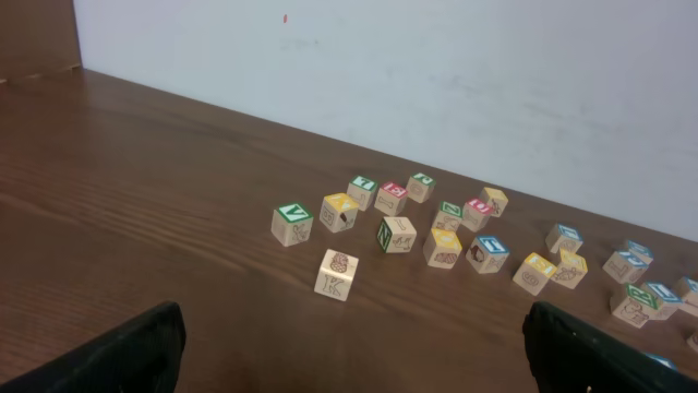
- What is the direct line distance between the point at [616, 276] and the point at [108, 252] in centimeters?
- 57.4 centimetres
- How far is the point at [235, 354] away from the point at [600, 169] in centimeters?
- 62.1 centimetres
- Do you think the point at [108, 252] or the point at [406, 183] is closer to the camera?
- the point at [108, 252]
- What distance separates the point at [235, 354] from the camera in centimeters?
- 25.3 centimetres
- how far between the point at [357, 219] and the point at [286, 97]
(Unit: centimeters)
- 28.7 centimetres
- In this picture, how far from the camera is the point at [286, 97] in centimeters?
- 60.2 centimetres
